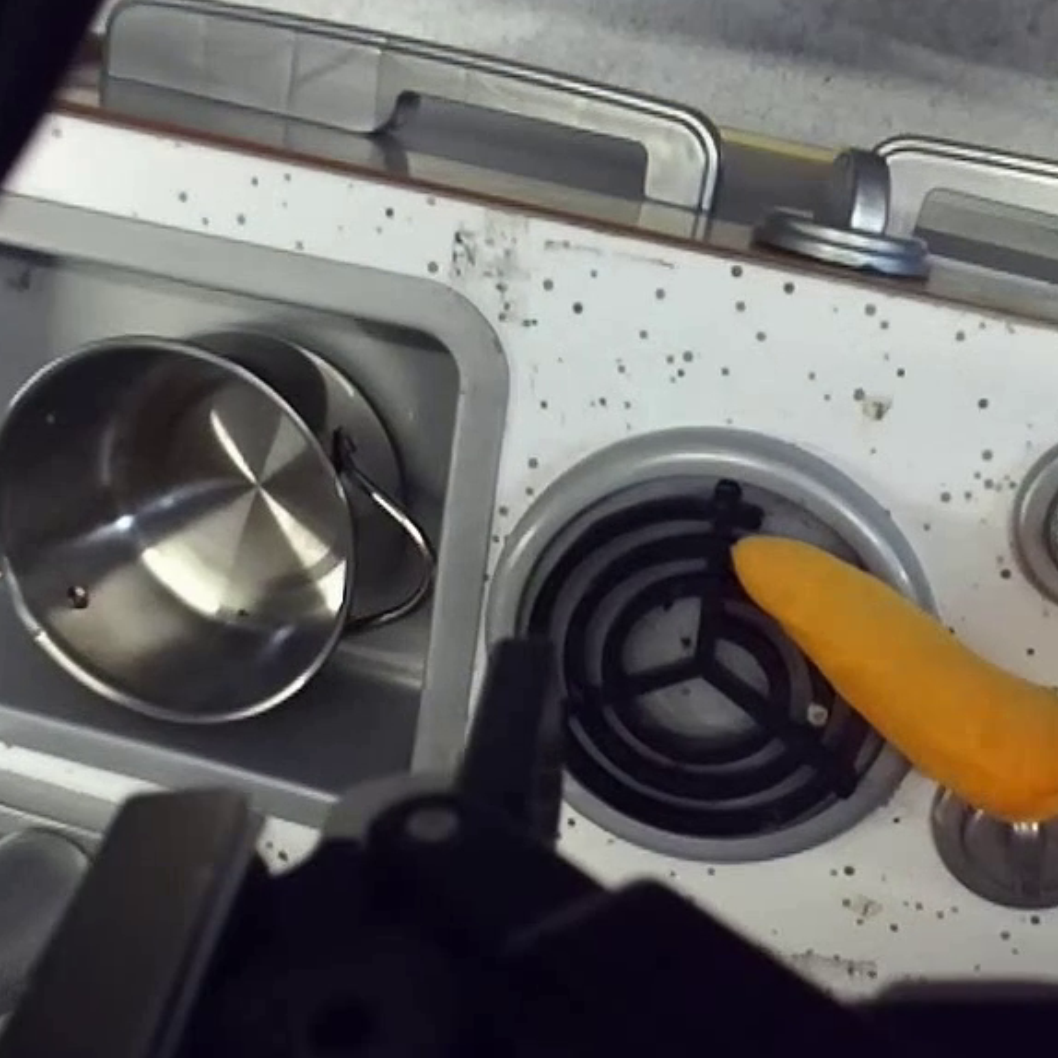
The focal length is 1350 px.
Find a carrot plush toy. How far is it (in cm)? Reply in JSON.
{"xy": [918, 677], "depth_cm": 35.0}
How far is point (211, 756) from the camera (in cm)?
45.1
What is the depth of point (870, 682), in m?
0.353
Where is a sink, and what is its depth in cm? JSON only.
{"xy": [474, 511], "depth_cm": 40.7}
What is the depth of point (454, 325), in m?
0.396
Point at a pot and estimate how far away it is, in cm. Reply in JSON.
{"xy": [172, 535], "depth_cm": 46.5}
